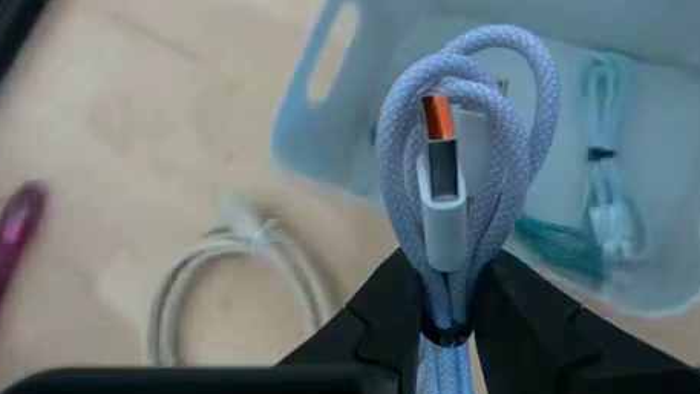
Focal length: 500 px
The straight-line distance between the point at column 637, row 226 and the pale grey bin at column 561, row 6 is 118 millimetres.
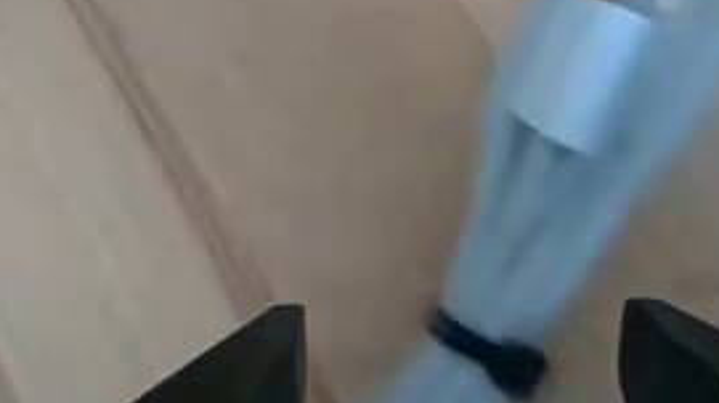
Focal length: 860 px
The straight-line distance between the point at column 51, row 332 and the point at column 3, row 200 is 23 millimetres.
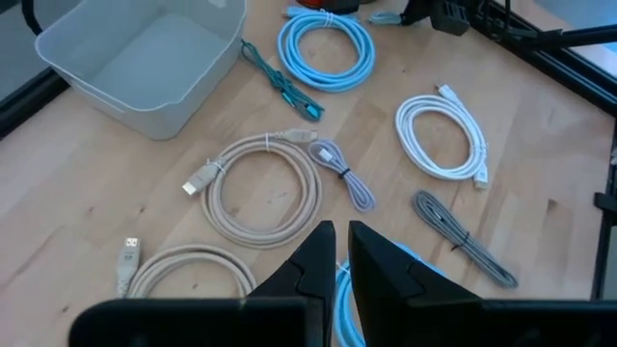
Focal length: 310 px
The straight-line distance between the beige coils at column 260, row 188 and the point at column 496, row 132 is 389 millimetres.
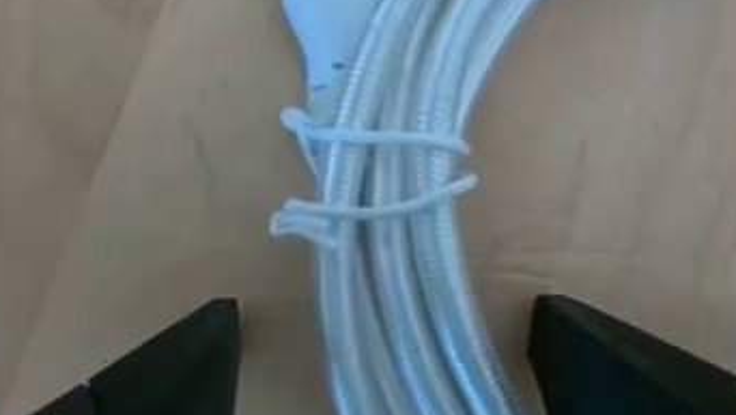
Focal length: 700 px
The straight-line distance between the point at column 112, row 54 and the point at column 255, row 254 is 40 millimetres.
